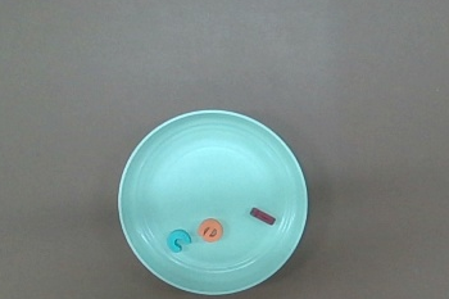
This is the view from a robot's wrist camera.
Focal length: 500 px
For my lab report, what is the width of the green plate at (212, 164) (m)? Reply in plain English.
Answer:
From the image, the width of the green plate at (212, 164) is estimated at 0.199 meters.
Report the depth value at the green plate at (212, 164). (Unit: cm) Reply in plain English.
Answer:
The range from the camera to the green plate at (212, 164) is 53.9 centimeters.
